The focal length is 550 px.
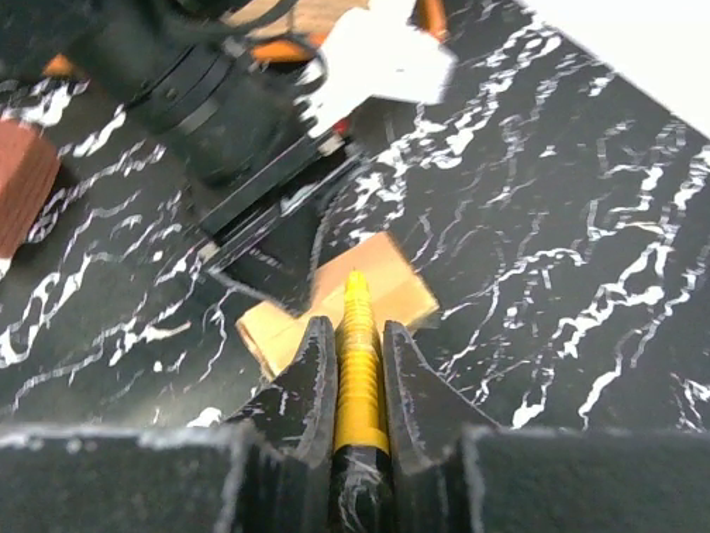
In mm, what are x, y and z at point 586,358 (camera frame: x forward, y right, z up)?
(453, 193, -77)

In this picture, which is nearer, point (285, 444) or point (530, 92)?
point (285, 444)

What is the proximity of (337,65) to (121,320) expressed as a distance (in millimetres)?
285

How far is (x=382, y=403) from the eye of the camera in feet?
0.36

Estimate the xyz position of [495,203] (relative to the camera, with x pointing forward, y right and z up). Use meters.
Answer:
(0.494, 0.127, 0.057)

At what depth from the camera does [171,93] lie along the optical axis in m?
0.24

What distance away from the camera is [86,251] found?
45.3cm

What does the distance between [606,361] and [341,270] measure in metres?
0.25

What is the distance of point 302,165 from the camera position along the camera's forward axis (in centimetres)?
26.7

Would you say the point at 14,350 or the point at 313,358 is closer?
the point at 313,358

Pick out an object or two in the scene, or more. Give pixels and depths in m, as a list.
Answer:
- box [402, 289]: 0.352 m

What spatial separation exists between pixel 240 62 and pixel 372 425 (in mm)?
202

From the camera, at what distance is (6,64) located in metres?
0.19

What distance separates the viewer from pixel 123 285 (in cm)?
44.6

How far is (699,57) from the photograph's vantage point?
490 mm

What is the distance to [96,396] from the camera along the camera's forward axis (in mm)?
418

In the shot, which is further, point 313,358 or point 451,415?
point 313,358

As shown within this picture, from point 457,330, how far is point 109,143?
1.119 ft
